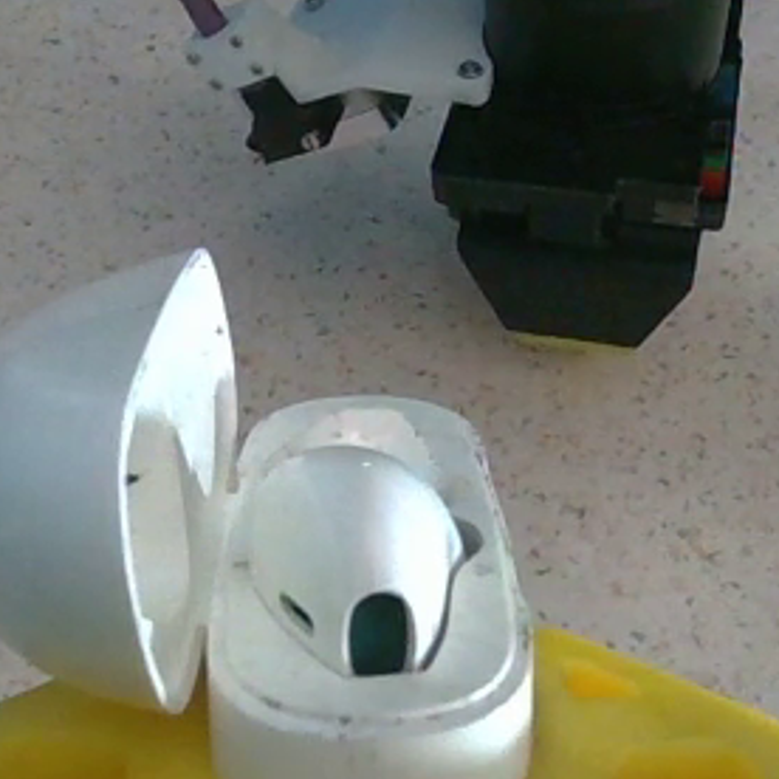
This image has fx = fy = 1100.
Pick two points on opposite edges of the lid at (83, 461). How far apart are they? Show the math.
Actual size ≈ 2.7 cm
Edge pixels: (58, 674), (105, 282)
Apparent size = √((105 − 58)² + (674 − 282)²) = 395 px
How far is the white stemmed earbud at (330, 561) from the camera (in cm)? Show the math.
Actual size ≈ 1.3 cm
Edge pixels: (252, 561), (458, 561)
Apparent size = 458 − 252 = 206 px
Distance from the camera = focal length × actual size ÷ apparent size = 1100 × 1.3 ÷ 206 = 6.9 cm
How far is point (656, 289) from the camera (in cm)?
27.7
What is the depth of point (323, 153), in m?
0.38
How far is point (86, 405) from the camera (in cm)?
6.4
